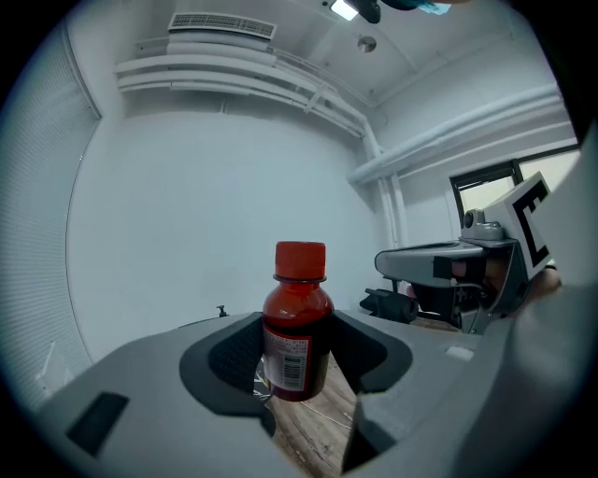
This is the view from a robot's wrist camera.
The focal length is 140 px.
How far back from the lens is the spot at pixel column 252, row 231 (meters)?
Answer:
1.132 meters
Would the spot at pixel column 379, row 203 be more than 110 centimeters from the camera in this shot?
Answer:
yes
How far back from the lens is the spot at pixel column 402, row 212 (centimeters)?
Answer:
145.9 centimeters
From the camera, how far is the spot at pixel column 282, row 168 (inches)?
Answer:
52.6 inches
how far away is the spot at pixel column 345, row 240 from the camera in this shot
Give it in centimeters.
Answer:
159.8 centimeters
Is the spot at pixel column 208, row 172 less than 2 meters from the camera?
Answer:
yes
